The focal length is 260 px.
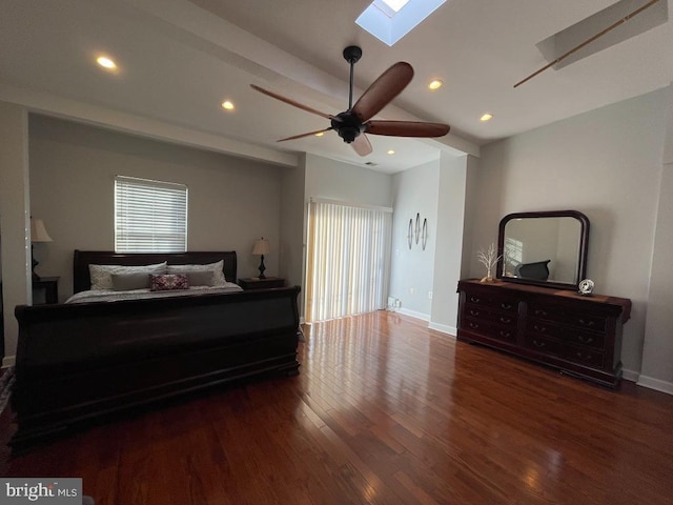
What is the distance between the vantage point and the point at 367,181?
5.10 metres

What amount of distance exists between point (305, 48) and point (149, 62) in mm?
1336

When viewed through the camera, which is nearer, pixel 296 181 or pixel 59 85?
pixel 59 85

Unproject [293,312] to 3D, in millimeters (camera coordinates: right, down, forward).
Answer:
(-453, 643, 2801)

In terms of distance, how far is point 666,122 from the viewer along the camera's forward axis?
254 centimetres

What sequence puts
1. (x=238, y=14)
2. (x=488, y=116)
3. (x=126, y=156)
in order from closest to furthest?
1. (x=238, y=14)
2. (x=488, y=116)
3. (x=126, y=156)

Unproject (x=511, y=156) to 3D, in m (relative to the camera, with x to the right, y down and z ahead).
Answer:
(2.45, -1.35, 3.68)

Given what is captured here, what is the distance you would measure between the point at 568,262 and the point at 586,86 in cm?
186

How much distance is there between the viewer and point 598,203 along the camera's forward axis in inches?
118

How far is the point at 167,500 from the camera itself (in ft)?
4.43

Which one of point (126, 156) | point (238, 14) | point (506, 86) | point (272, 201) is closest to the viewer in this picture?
point (238, 14)

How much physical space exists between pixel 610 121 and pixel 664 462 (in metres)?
3.15

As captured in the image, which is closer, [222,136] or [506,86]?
[506,86]

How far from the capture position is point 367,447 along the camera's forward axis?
1746mm

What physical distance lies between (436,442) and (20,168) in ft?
14.6

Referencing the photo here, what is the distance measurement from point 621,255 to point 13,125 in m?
6.39

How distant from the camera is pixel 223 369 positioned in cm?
236

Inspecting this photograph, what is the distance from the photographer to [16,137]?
2592 mm

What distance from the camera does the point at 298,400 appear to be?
7.38 ft

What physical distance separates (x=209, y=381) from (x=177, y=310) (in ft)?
2.21

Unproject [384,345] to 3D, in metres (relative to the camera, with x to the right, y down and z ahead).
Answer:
(0.64, 1.24, 3.52)

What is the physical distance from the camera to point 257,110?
3006 mm
